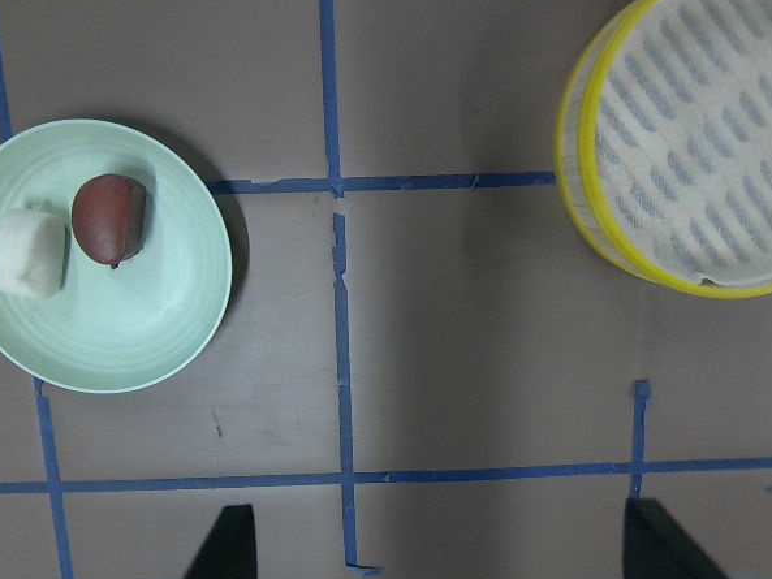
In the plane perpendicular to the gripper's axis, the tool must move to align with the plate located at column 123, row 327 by 0.221 m to the left and 0.003 m up.
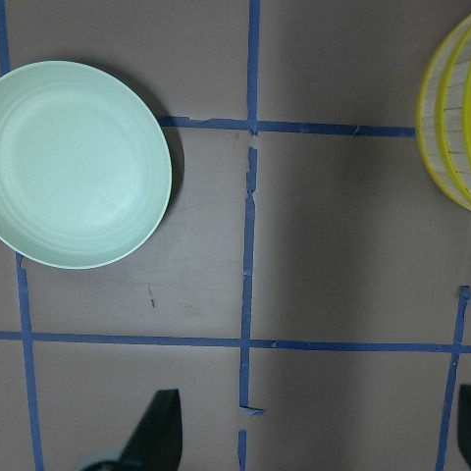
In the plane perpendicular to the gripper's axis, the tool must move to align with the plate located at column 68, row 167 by 0.230 m to the left and 0.094 m up.
